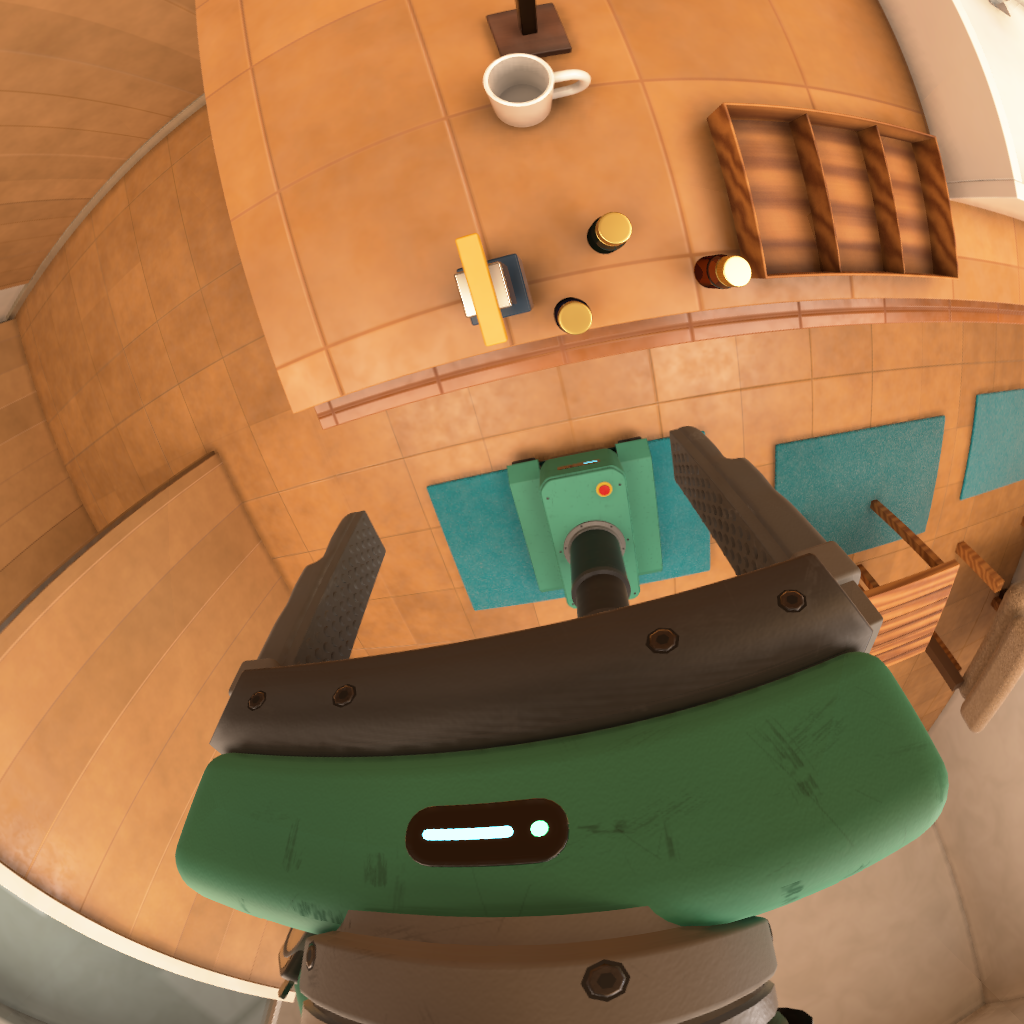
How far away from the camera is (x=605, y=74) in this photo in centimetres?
26.9

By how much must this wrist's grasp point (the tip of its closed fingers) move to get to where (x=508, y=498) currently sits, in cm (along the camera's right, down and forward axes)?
(-1.5, -4.1, 139.1)

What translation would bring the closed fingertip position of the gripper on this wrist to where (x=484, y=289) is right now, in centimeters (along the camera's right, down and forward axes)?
(-2.1, -14.2, 11.3)

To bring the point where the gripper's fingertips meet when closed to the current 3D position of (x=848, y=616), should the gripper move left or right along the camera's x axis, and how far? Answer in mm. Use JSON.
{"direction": "right", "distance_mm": 45}

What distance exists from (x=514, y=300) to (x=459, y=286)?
4.8cm

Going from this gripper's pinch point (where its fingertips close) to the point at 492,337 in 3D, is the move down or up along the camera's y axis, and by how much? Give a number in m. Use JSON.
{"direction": "up", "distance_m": 0.113}

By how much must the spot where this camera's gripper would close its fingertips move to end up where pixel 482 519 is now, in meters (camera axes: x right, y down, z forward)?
(-0.110, 0.034, 1.441)

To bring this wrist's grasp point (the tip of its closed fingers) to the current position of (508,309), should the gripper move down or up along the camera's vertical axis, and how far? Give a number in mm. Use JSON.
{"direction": "up", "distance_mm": 162}

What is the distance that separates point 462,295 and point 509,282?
4.2 cm

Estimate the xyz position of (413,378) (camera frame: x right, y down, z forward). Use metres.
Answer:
(-0.117, -0.159, 0.496)

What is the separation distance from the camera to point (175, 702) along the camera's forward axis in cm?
109.9

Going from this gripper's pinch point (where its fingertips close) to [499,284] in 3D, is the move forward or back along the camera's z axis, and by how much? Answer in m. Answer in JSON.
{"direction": "forward", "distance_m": 0.118}

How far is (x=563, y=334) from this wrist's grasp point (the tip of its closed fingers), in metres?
0.32

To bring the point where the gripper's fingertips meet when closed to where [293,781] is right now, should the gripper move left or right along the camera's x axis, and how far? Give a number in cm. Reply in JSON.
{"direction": "left", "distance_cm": 3.4}

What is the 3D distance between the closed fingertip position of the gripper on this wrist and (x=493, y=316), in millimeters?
176

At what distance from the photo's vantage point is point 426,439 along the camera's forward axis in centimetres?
148.2

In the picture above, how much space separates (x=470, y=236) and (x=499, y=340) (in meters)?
0.08

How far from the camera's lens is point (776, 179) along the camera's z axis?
0.30 metres

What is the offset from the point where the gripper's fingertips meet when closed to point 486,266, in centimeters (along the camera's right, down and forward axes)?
(-1.9, -15.7, 10.6)

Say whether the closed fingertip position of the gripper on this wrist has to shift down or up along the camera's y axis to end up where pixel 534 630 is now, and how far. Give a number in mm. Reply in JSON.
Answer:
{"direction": "down", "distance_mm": 25}
